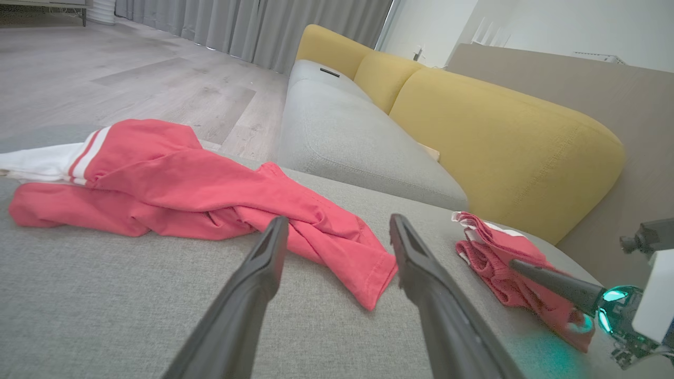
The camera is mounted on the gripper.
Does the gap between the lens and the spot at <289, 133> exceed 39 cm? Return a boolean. true
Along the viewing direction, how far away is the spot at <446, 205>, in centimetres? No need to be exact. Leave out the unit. 77
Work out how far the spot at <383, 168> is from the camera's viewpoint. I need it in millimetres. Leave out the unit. 693
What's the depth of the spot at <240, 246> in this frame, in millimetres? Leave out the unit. 241
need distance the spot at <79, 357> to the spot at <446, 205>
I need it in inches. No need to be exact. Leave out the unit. 31
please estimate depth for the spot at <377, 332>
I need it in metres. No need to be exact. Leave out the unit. 0.22
